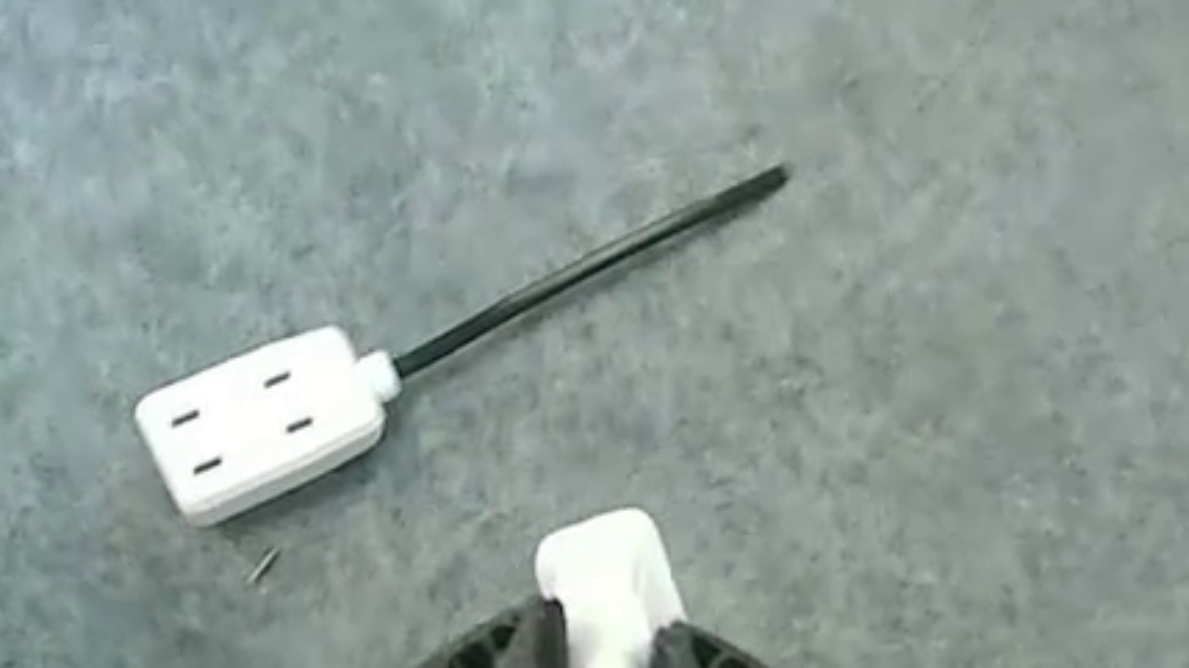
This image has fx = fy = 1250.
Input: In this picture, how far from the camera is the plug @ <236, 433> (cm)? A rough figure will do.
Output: Maybe 28 centimeters.
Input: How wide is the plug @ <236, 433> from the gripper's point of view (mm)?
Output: Somewhere near 32 millimeters.
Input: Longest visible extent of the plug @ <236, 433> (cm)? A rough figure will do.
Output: 6 centimeters or so.
